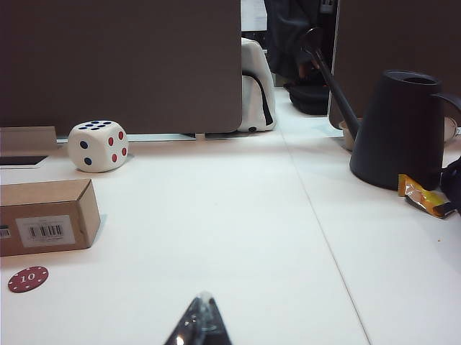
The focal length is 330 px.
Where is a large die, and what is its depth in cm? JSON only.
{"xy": [98, 143], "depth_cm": 59.5}
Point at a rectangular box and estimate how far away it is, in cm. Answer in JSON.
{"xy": [45, 215], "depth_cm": 38.3}
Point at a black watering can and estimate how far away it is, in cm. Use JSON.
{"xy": [399, 134], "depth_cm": 50.4}
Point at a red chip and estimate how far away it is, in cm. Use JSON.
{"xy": [27, 279], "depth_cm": 35.5}
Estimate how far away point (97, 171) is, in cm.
61.9
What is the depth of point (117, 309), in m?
0.317
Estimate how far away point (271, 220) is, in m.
0.457
